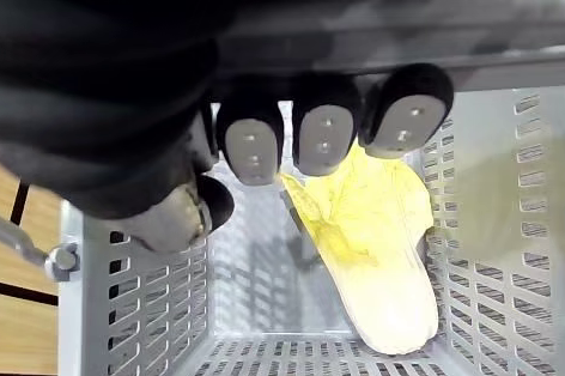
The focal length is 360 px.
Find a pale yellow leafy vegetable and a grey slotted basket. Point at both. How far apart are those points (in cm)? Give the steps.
Pale yellow leafy vegetable: at (366, 214), depth: about 30.4 cm
Grey slotted basket: at (218, 349), depth: about 31.8 cm
Offset across the image: about 17.3 cm
Depth offset = 31.8 - 30.4 = 1.4 cm
Distance = sqrt(offset across the image^2 + depth offset^2) = sqrt(17.3^2 + 1.4^2) = 17.4 cm
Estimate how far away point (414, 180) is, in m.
0.304
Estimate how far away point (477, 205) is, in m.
0.239
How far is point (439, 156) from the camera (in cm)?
28.1
